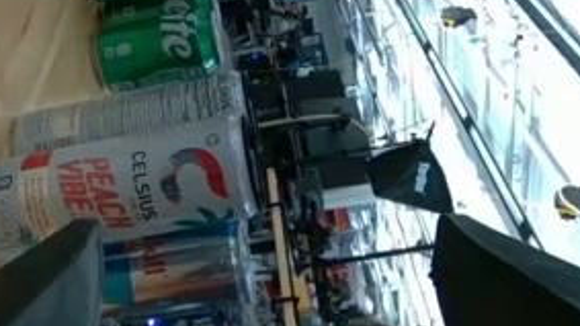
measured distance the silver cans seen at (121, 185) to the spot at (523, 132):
15.7 feet
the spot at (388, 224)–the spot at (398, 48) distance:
5.2 feet
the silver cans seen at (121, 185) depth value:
1.1 feet
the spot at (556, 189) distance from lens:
14.8 feet
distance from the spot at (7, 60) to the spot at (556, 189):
14.7 feet
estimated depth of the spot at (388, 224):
13.4 feet
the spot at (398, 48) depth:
16.7 feet
